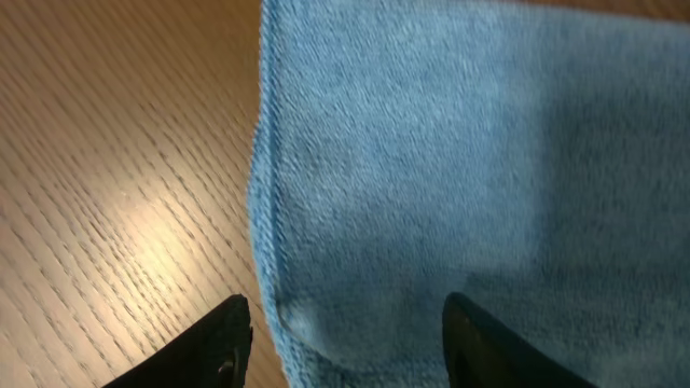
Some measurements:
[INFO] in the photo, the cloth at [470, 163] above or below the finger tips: above
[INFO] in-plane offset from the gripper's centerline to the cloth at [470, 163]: 4.4 centimetres to the right, 3.0 centimetres up
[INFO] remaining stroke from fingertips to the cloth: 4.3 centimetres
